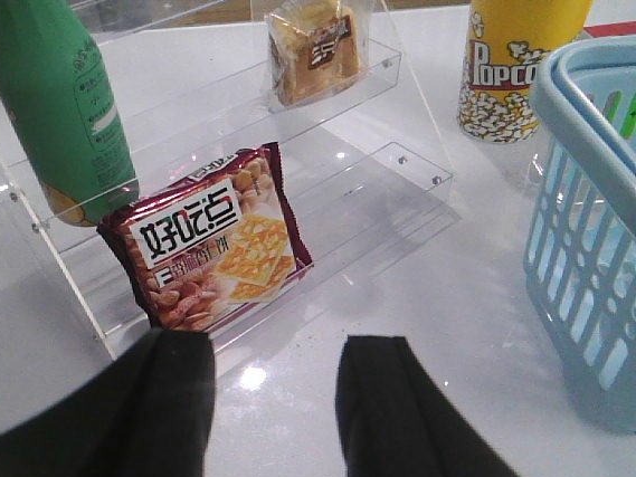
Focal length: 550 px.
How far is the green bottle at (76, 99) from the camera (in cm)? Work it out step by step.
True size ≈ 6.3 cm
Opposite edges: (12, 121), (111, 88)
Size in the image = √((111 − 12)² + (121 − 88)²) = 104 px
Depth = focal length × true size / size in the image = 550 × 6.3 / 104 = 33.3 cm
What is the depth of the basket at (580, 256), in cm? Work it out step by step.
True size ≈ 25.1 cm
Opposite edges: (580, 41), (580, 407)
Size in the image = 407 − 41 = 366 px
Depth = focal length × true size / size in the image = 550 × 25.1 / 366 = 37.7 cm
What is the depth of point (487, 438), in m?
0.38
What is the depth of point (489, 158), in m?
0.59
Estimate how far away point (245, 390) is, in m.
0.41
